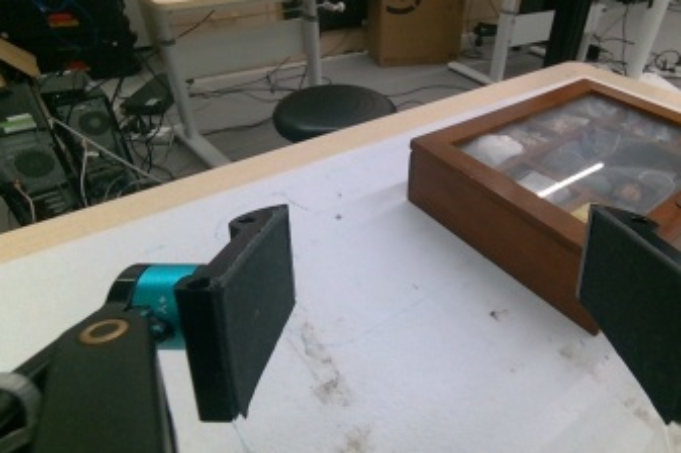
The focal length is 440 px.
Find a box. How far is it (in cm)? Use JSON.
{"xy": [415, 13], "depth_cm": 247.6}
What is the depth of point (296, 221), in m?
0.369
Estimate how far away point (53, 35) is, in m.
2.099
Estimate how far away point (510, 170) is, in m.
0.348
